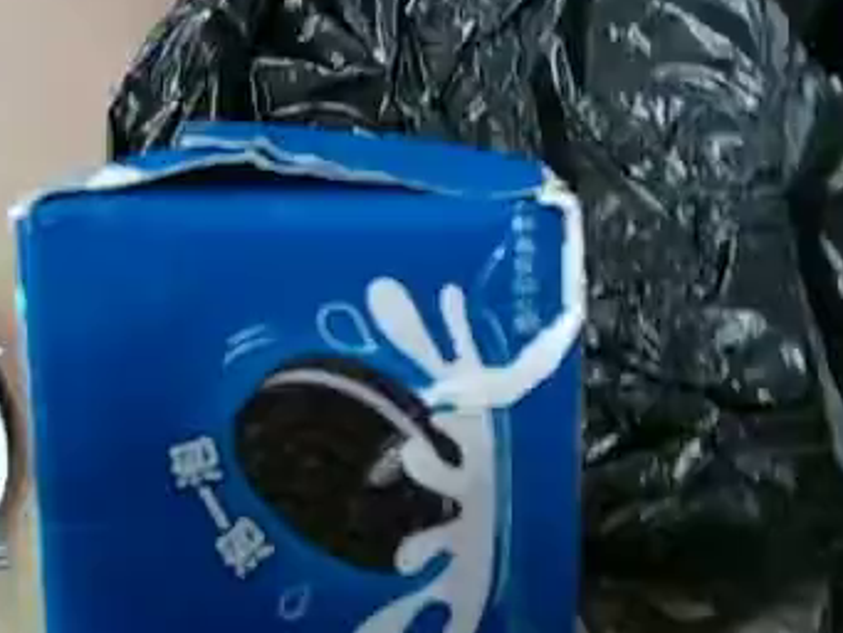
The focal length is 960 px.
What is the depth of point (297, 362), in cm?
8.0
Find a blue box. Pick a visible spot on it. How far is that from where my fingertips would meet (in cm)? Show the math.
Where the fingertips would meet: pixel (316, 604), depth ≈ 15.6 cm
Blue box: pixel (305, 372), depth ≈ 8.0 cm
Ahead = object depth − fingertip depth = 8.0 − 15.6 = -7.6 cm
Right of the fingertips ≈ 0.3 cm
Down from the fingertips ≈ -4.4 cm
Total distance = √(ahead² + right² + down²) = √((-7.6)² + 0.3² + (-4.4)²) = 8.8 cm
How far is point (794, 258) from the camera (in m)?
0.219
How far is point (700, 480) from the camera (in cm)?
32.9
